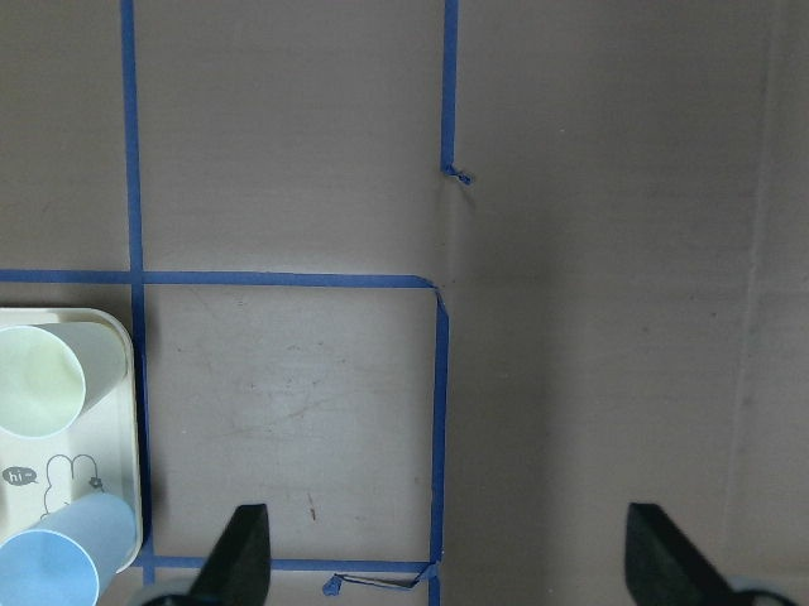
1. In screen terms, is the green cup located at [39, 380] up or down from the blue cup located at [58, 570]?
up
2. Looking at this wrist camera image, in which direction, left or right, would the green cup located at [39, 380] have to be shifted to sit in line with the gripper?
right
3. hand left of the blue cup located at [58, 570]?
no
